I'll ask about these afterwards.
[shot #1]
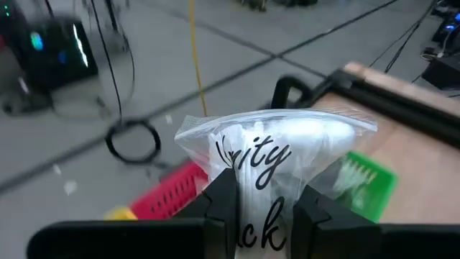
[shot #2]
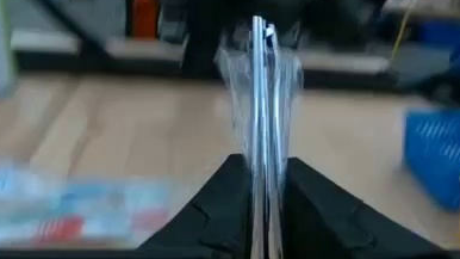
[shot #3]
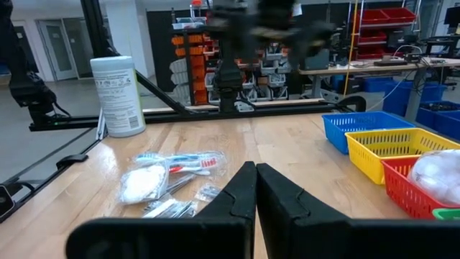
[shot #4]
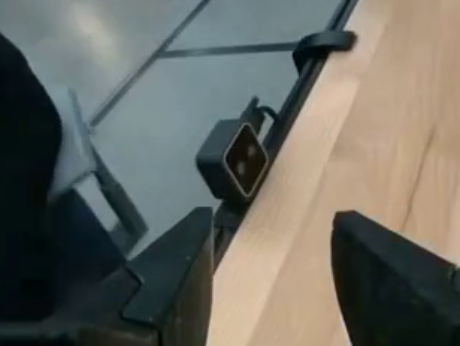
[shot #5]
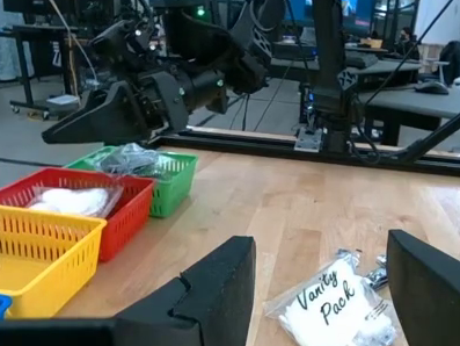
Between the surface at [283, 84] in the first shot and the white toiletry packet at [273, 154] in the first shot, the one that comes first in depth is the white toiletry packet at [273, 154] in the first shot.
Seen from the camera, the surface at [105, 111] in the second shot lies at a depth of 48 cm.
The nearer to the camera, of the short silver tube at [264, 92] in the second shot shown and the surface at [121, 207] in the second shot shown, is the short silver tube at [264, 92] in the second shot shown.
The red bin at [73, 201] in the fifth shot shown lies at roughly 42 cm from the camera.
